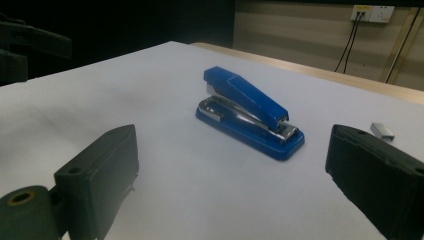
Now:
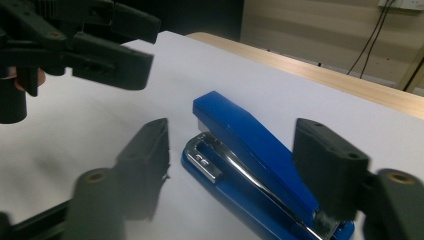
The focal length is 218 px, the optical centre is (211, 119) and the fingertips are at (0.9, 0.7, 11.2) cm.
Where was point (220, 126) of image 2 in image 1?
[221, 83]
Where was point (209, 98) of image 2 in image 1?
[214, 69]
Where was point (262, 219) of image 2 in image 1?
[250, 135]
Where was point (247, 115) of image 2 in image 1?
[239, 76]
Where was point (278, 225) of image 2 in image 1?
[260, 137]
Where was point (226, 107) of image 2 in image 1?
[225, 73]
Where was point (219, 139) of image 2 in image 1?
[221, 94]
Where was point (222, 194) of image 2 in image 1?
[225, 127]
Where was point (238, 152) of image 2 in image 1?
[234, 98]
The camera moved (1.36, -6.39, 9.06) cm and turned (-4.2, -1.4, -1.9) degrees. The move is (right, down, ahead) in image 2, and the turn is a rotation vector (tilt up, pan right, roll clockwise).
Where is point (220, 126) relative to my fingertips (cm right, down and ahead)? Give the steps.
In image 1: (221, 83)
Lens distortion: small
With the camera's turn undone = (221, 83) rotated by (4.2, 1.4, 1.9) degrees = (228, 67)
Parallax in y = 67 - 126 = -59 px
Pixels from centre = 67 - 119 = -52 px
Depth = (focal length · move down - pixels from centre · move ahead) / parallax = (218 · (-6.39) - (-52) · 9.06) / (-59) = (-1393.02 - (-471.12)) / (-59) = -921.9 / (-59) = 15.6 cm
Right of the camera = (x - centre x) · depth / focal length = (220 - 211) · 15.6 / 218 = 0.6 cm
Down from the camera = (y - centre y) · depth / focal length = (126 - 119) · 15.6 / 218 = 0.5 cm
From the fingertips = (right, down, depth) - fingertips = (0.6, 0.5, 15.6) - (0.9, 0.7, 11.2) = (-0.3, -0.2, 4.4) cm
Between the fingers? no
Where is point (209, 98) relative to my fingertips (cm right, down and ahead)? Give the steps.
In image 1: (214, 69)
Lens distortion: small
With the camera's turn undone = (214, 69) rotated by (4.2, 1.4, 1.9) degrees = (221, 52)
Parallax in y = 52 - 98 = -46 px
Pixels from centre = 52 - 119 = -67 px
Depth = (focal length · move down - pixels from centre · move ahead) / parallax = (218 · (-6.39) - (-67) · 9.06) / (-46) = (-1393.02 - (-607.02)) / (-46) = -786 / (-46) = 17.1 cm
Right of the camera = (x - centre x) · depth / focal length = (209 - 211) · 17.1 / 218 = -0.2 cm
Down from the camera = (y - centre y) · depth / focal length = (98 - 119) · 17.1 / 218 = -1.6 cm
From the fingertips = (right, down, depth) - fingertips = (-0.2, -1.6, 17.1) - (0.9, 0.7, 11.2) = (-1.1, -2.3, 5.9) cm
Between the fingers? no
